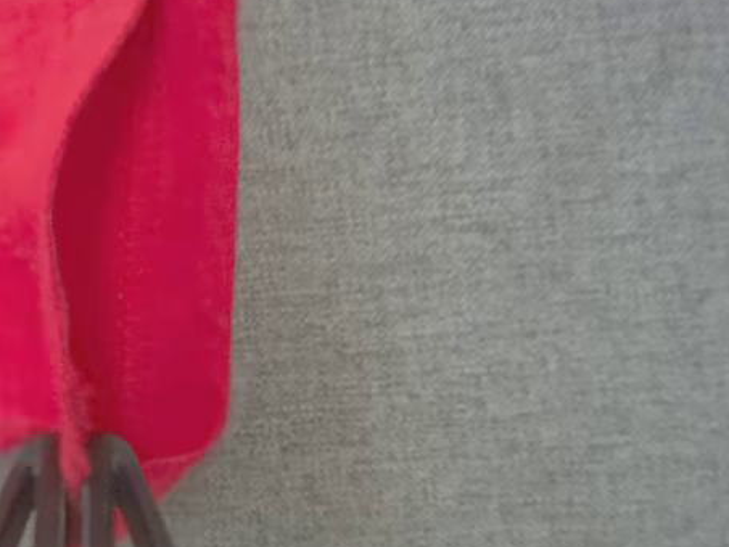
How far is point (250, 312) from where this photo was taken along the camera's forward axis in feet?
0.393

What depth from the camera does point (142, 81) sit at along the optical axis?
12.2 cm

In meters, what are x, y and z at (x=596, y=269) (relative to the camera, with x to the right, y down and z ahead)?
(0.031, 0.000, 0.130)

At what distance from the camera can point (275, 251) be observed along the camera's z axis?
0.122 metres

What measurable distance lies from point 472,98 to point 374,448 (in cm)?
5.3

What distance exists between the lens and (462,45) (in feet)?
0.431

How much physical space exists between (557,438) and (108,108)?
0.269 ft

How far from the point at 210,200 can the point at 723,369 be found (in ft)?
0.252

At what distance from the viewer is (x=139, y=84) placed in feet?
0.398

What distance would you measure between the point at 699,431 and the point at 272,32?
0.277 ft

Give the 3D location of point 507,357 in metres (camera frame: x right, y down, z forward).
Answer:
(0.020, 0.013, 0.126)

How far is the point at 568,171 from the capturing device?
0.131 m

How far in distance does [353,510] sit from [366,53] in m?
0.068

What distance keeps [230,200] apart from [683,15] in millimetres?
70

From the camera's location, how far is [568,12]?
135mm

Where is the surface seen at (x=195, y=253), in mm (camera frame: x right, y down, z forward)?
(-25, -3, 120)

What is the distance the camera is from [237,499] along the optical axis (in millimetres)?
116

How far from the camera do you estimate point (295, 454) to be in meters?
0.119
